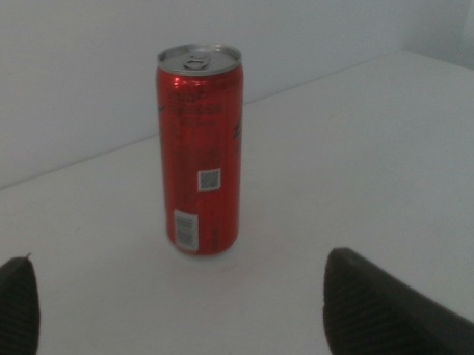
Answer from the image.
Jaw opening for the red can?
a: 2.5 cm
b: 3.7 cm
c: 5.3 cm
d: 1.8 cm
c

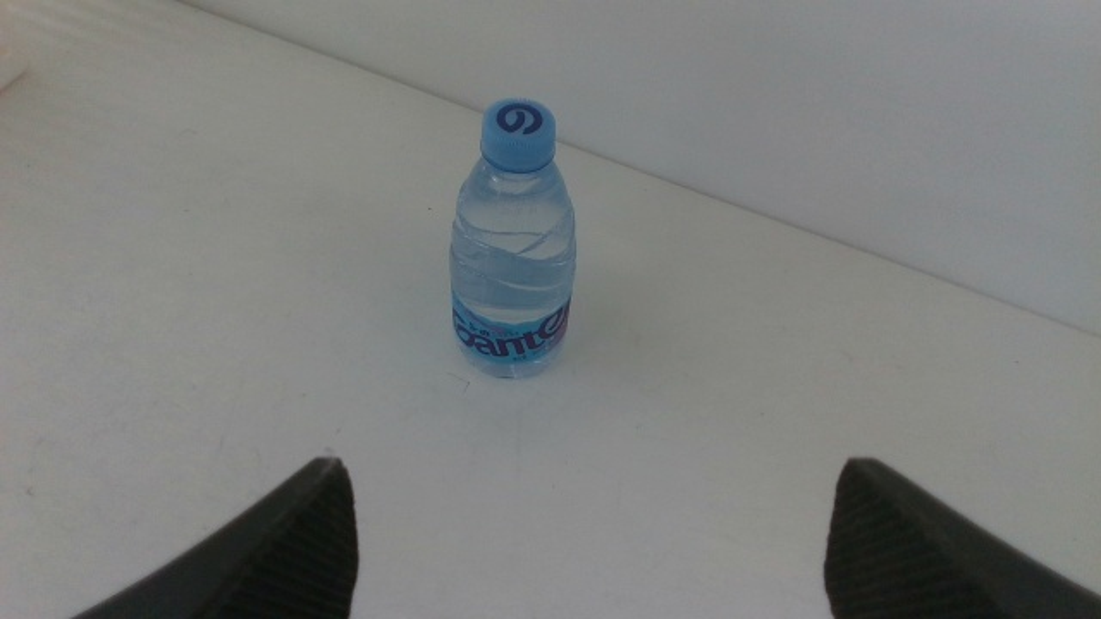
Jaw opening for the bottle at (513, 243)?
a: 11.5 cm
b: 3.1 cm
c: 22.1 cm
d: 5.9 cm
d

